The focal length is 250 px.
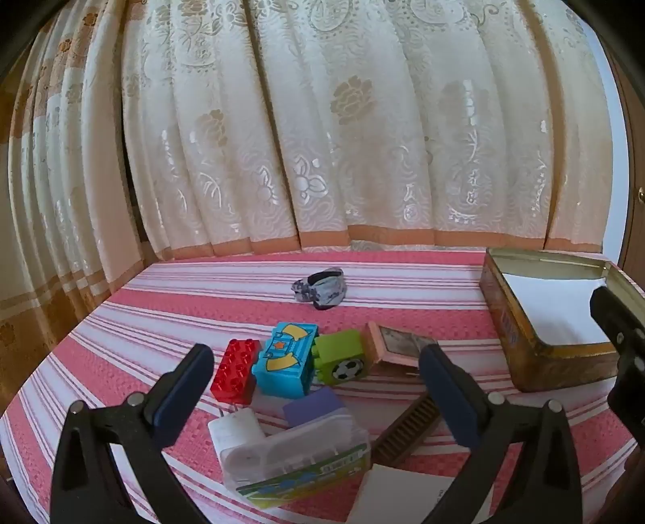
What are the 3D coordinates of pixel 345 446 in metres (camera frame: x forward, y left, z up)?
(0.097, -0.014, -0.082)

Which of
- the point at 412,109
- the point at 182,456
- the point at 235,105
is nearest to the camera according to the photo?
the point at 182,456

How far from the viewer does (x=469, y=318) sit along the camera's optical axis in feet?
0.784

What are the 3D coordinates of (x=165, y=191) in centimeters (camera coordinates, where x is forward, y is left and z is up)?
(42.7, 31.6, 17.6)

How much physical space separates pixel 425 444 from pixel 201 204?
0.504 meters

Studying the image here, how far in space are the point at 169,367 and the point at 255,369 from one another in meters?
0.122

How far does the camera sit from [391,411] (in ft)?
0.528

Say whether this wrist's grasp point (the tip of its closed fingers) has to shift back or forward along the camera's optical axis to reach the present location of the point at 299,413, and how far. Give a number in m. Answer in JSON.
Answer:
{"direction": "forward", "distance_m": 0.021}

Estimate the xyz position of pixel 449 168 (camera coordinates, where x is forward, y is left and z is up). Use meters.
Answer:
(0.340, -0.224, 0.179)

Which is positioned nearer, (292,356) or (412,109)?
(292,356)

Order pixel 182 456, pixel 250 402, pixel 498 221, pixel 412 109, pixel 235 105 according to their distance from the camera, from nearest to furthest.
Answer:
pixel 182 456
pixel 250 402
pixel 412 109
pixel 235 105
pixel 498 221

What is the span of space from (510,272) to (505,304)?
0.416 ft

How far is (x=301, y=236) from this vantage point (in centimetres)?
44.4

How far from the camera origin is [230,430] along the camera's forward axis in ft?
0.455

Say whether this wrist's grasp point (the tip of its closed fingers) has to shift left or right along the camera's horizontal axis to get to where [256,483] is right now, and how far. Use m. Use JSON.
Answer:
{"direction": "left", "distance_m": 0.027}

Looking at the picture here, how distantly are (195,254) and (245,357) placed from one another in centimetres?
38.8

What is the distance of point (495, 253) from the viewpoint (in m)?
0.273

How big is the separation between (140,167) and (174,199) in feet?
0.451

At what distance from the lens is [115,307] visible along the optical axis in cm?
35.1

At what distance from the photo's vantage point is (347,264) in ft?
1.288

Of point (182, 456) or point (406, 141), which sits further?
point (406, 141)

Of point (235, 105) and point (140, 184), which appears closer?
point (235, 105)

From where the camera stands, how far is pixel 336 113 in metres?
0.355

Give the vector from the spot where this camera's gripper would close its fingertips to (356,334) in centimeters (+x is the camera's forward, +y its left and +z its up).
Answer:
(7.0, -3.5, -1.5)

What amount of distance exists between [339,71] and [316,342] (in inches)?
16.15

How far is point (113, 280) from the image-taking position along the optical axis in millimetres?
411

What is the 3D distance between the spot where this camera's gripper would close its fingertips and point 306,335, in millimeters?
80
